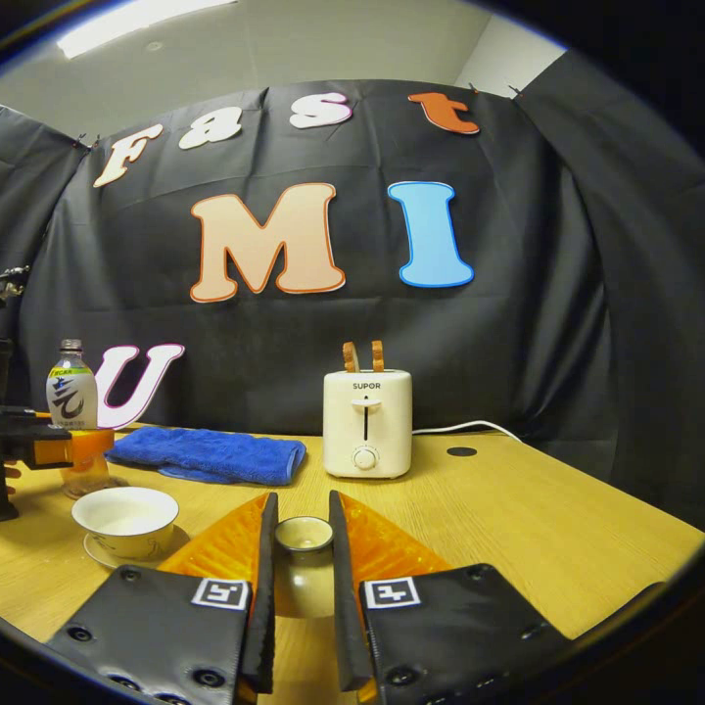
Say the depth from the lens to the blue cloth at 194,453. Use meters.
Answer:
Roughly 0.461 m from the viewpoint.
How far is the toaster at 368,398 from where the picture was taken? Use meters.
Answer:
Around 0.412 m.
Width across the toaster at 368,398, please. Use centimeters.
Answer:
It measures about 12.4 cm.
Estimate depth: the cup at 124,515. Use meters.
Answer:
It's 0.204 m away.
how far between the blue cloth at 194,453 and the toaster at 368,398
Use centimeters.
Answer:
The distance is about 28.9 cm.
